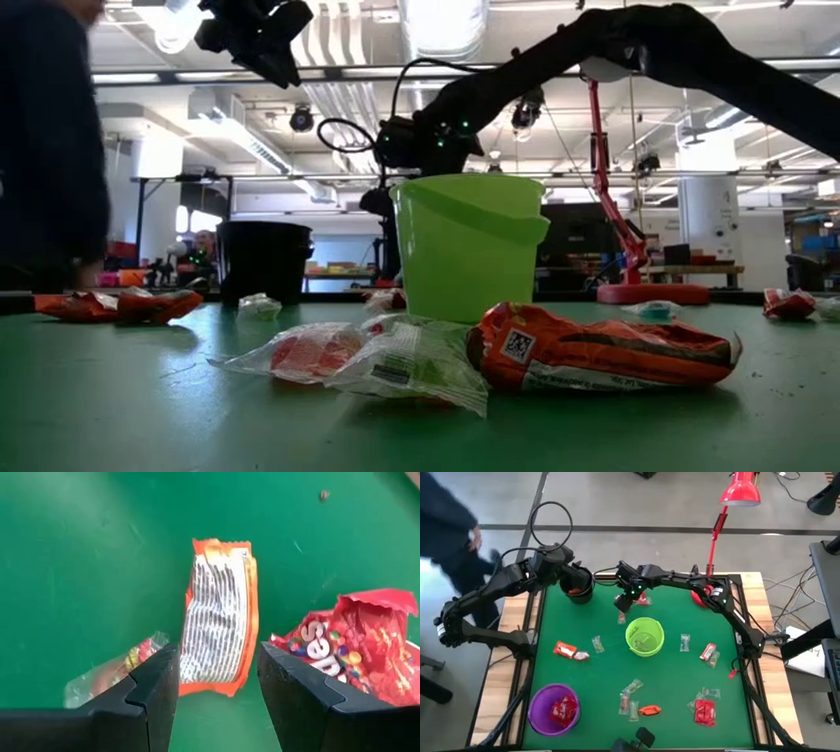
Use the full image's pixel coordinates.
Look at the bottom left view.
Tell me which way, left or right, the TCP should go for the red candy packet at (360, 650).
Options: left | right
right
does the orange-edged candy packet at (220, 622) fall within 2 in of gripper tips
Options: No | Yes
Yes
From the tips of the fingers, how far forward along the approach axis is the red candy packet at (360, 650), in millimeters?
11 mm
